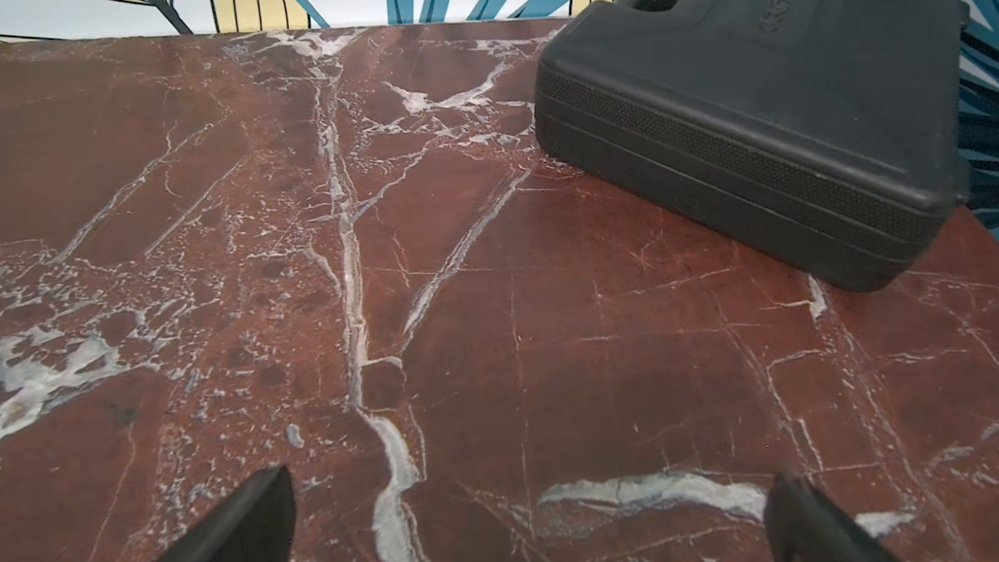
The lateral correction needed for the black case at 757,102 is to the right.
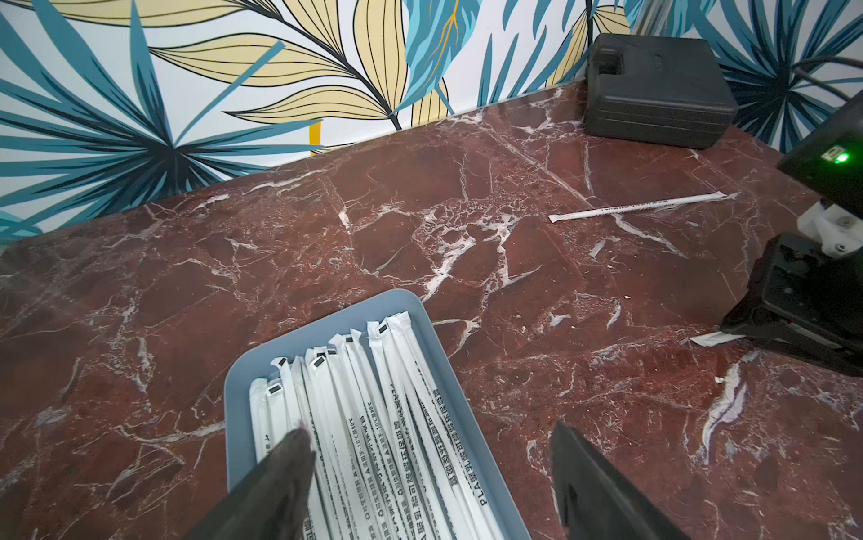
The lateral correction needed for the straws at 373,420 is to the left.
